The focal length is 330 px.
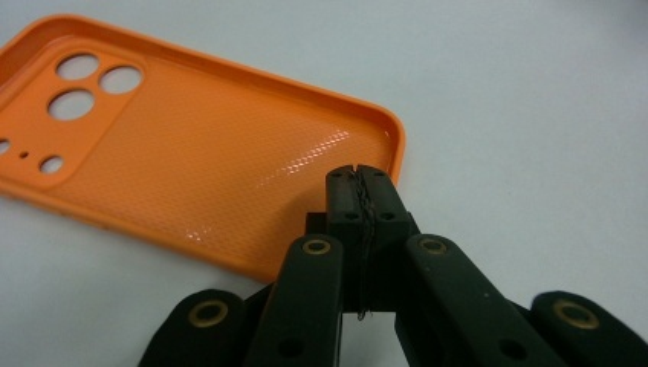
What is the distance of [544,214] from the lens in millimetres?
125

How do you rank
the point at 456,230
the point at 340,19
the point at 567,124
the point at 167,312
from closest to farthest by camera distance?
the point at 167,312
the point at 456,230
the point at 567,124
the point at 340,19

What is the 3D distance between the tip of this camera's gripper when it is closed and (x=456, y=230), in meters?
0.041

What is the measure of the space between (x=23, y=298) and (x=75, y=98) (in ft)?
0.253

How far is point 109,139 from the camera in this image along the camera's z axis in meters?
0.122

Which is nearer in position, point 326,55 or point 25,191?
point 25,191

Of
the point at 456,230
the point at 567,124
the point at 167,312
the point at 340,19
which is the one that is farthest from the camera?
the point at 340,19

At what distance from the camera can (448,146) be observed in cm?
13.7

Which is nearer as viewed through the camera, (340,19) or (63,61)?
(63,61)

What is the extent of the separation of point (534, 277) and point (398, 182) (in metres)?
0.057

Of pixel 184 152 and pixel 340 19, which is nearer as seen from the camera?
pixel 184 152

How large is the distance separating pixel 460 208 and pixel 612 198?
0.212 feet

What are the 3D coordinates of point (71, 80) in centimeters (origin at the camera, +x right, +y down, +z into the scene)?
(-10.3, -4.2, 13.4)

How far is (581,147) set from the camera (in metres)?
0.142

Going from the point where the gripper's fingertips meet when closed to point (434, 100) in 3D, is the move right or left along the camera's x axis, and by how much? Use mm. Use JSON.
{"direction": "right", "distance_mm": 40}

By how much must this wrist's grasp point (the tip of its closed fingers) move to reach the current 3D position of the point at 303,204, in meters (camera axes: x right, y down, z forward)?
(-0.017, 0.005, 0.007)

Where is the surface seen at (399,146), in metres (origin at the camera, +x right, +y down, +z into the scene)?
(0.029, -0.015, 0.129)

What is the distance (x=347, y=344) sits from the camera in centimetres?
9.9

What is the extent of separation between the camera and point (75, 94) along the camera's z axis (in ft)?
0.436

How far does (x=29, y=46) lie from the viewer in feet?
0.435

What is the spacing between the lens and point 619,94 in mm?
160

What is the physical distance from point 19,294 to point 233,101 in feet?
0.306

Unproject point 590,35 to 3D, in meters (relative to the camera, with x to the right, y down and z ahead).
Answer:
(0.145, -0.080, 0.179)

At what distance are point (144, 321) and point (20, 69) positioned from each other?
0.114m

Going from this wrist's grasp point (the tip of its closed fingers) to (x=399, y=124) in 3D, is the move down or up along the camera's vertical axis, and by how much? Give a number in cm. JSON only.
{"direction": "up", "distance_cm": 2.6}

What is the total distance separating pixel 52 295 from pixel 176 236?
0.038m

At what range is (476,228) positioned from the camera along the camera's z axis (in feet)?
0.395
